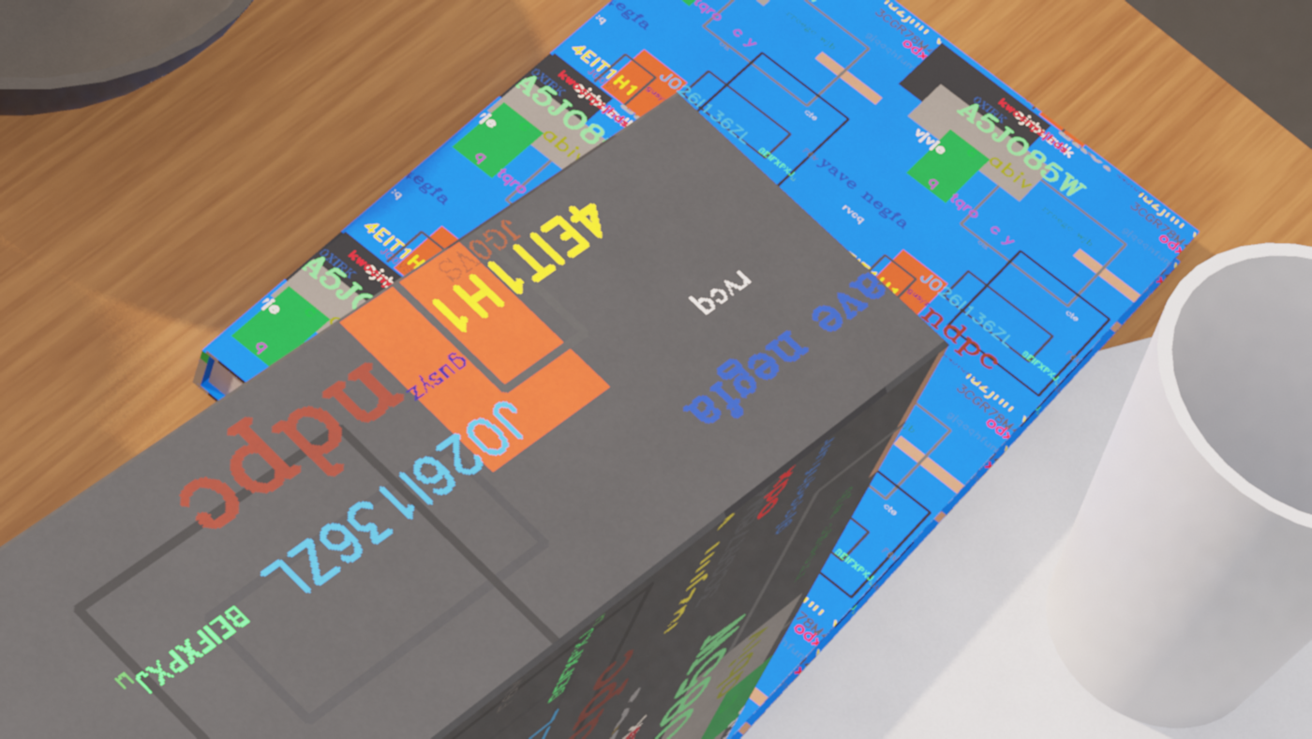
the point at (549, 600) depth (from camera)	21.7 in
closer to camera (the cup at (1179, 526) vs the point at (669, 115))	the point at (669, 115)
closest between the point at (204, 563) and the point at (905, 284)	the point at (204, 563)
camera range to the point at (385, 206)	32.9 in
